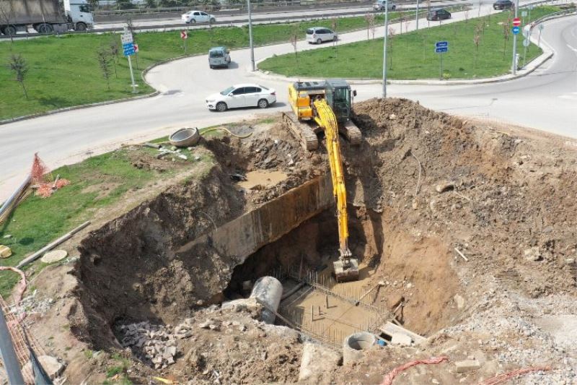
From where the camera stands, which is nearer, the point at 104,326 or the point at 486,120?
the point at 104,326

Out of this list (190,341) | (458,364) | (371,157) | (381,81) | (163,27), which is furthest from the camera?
(163,27)

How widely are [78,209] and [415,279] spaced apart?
11.4 metres

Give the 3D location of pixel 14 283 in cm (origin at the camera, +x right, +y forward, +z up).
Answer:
(-695, 1263, -230)

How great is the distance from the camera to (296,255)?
65.5 ft

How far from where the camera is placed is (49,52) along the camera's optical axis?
40562 millimetres

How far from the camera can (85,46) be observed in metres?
43.9

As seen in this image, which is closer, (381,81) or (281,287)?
(281,287)

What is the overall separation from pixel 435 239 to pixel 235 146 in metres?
9.05

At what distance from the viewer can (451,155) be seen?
1956 centimetres

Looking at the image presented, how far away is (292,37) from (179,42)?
11733 millimetres

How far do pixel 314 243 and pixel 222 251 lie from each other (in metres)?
4.81

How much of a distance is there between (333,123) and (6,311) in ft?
38.5

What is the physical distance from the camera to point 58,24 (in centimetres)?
4928

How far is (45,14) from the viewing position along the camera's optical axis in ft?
156

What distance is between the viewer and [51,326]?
11336 millimetres

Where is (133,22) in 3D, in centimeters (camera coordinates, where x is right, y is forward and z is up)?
(-1832, 5878, 2006)

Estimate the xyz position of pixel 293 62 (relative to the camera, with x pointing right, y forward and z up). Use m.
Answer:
(0.45, 41.72, 10.86)

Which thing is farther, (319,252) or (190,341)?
(319,252)

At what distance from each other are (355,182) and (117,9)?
193 ft

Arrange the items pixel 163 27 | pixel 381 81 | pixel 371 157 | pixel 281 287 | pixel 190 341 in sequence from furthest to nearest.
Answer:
pixel 163 27
pixel 381 81
pixel 371 157
pixel 281 287
pixel 190 341

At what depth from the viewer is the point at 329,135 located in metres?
17.9

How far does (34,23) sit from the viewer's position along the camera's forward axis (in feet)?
156
